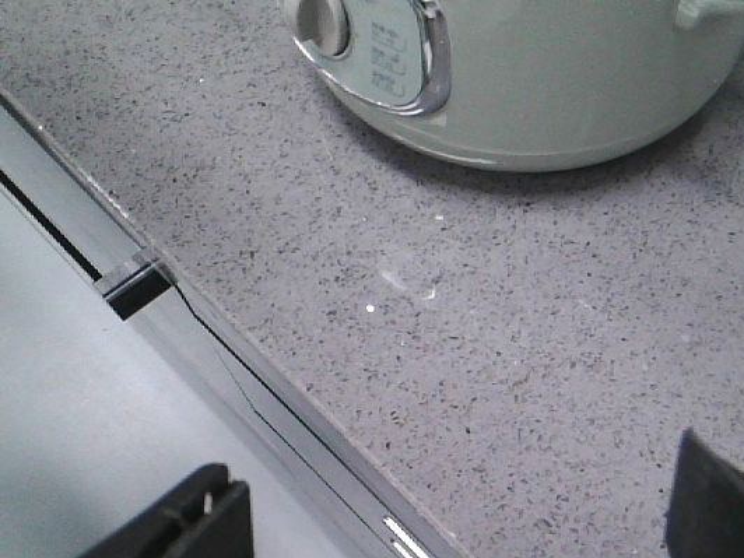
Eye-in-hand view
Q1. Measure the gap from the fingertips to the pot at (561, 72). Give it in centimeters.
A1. It's 22.1 cm.

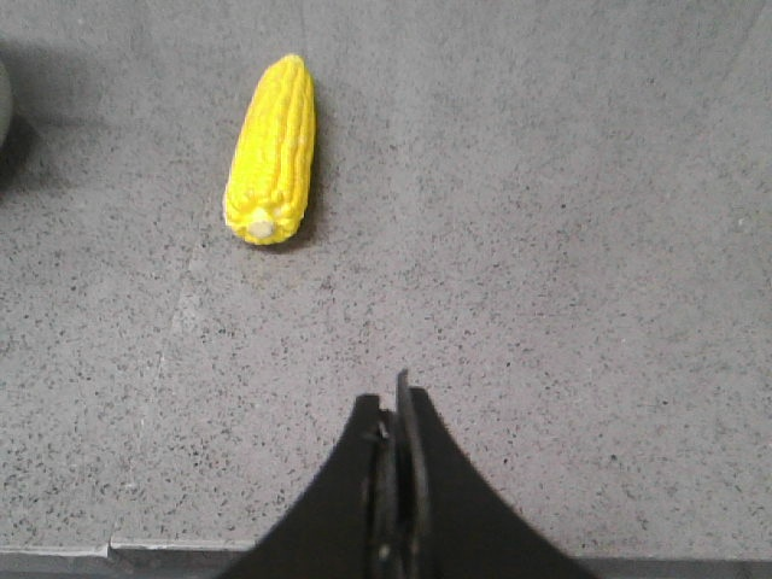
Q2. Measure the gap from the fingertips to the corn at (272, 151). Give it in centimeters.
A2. It's 26.7 cm.

